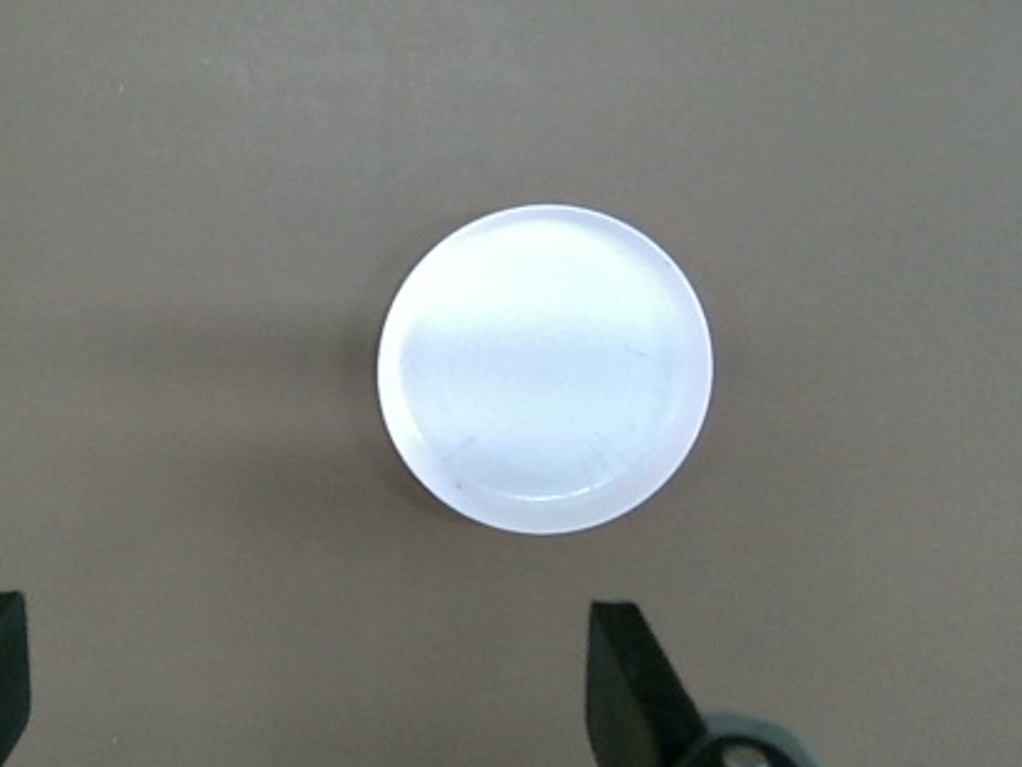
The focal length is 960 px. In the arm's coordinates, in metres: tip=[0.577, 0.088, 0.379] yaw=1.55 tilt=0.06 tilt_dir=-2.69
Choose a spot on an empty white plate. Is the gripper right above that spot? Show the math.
Empty white plate: at (546, 373)
Going straight down, the gripper lands at: (371, 335)
Error right in the image ≈ 0.099 m
Error up in the image ≈ -0.023 m
Image right, in the arm's axes = (cos(yaw), sin(yaw)) = (cos(1.55), sin(1.55)) = (0.021, 1.000)
Image up, in the arm's axes = (-sin(yaw), cos(yaw)) = (-1.000, 0.021)
Move = error right * image right + error up * image up = 0.099 * (0.021, 1.000) + (-0.023) * (-1.000, 0.021) = (0.025, 0.099) m
Target = tip + move = (0.577, 0.088) + (0.025, 0.099) = (0.602, 0.187) m
Distance to move = sqrt(0.025^2 + 0.099^2) = 0.102 m
Lined up (within 0.02 m)? 0.102 >= 0.02, so no
